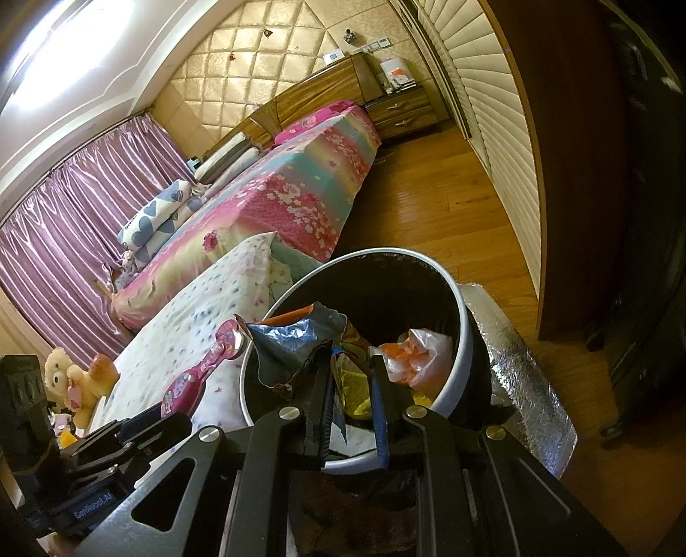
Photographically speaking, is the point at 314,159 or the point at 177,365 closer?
the point at 177,365

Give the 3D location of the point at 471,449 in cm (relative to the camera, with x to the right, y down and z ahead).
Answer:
(3.5, 4.4, 6.1)

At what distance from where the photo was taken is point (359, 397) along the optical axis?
232mm

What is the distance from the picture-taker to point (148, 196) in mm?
2248

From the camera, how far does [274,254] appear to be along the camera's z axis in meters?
0.464

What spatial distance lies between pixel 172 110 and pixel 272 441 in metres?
3.852

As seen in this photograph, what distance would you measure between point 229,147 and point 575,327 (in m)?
2.276

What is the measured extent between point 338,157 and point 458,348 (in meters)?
1.275

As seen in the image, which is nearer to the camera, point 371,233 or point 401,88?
point 371,233

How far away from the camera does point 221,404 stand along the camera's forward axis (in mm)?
195

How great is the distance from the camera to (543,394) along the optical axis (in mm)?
287

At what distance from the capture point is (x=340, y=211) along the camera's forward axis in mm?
1080

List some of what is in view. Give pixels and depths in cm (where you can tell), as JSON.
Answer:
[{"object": "teddy bear", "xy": [73, 377]}, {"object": "silver foil sheet", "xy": [523, 369], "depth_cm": 32.5}]

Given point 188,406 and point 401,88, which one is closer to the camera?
point 188,406

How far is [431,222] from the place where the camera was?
105.0 centimetres

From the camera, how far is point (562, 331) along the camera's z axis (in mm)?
480

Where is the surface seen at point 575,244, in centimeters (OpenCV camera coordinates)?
(38.3, -8.6, 32.1)

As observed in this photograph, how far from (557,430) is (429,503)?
1.181ft
